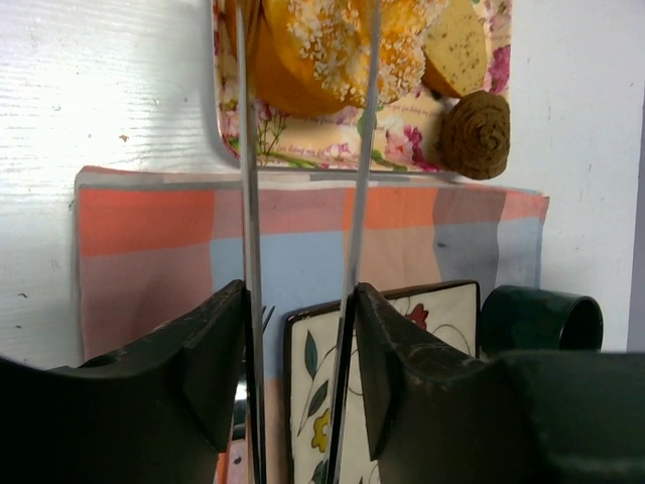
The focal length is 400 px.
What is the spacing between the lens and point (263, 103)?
0.860 feet

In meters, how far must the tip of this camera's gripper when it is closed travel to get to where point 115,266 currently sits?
0.12

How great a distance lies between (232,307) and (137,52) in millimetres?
178

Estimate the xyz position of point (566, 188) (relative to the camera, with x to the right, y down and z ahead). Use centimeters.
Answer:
(31.9, -7.3, 49.5)

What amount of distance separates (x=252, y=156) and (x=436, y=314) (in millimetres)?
218

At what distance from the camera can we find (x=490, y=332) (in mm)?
404

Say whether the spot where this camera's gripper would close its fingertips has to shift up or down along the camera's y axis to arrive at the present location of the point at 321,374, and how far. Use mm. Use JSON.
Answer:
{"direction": "down", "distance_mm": 80}

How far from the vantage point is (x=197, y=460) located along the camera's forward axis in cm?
8.9

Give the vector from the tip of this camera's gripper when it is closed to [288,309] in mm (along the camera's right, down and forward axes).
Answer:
(-13, 29, 135)

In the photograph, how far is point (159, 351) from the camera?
0.268 feet

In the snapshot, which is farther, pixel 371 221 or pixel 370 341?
pixel 371 221

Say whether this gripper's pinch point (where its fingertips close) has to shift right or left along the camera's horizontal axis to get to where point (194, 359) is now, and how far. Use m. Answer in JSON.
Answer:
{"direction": "left", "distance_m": 0.021}

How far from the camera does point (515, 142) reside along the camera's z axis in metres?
0.43

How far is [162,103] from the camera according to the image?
23.1 centimetres

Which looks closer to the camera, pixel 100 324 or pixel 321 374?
pixel 100 324

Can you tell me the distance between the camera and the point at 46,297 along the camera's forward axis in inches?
8.24

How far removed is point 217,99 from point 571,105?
18.06 inches

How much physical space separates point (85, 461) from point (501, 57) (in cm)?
44.7

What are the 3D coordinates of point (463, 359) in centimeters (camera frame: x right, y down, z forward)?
(2.9, 2.2, 7.6)

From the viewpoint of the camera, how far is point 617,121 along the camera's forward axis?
553 millimetres

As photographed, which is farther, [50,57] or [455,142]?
[455,142]

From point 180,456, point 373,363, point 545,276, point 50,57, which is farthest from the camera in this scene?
point 545,276

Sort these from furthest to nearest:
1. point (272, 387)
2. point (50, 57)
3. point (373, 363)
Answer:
point (272, 387), point (50, 57), point (373, 363)

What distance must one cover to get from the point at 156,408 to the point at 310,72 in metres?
0.18

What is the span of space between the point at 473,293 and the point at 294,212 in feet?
0.67

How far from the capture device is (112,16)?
0.21m

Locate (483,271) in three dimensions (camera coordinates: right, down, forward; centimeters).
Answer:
(17.4, 2.7, 40.8)
